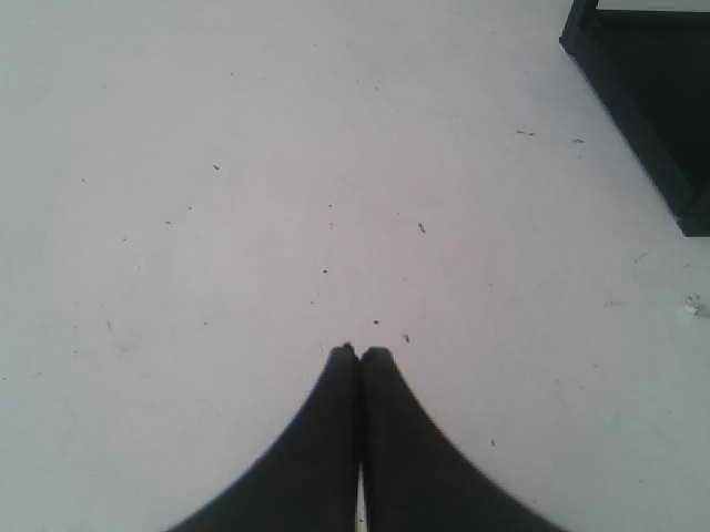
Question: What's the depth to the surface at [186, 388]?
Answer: ~9.2 in

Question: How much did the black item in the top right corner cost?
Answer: I can't tell its price from the photo.

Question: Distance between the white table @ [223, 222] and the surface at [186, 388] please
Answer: ~4.0 in

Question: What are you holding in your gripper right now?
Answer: I don't appear to be holding anything; no object is visible between my fingers.

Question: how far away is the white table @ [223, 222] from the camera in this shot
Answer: ~11.9 in

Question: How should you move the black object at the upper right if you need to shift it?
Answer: Grip it by its raised edge and move it slowly, keeping it level.

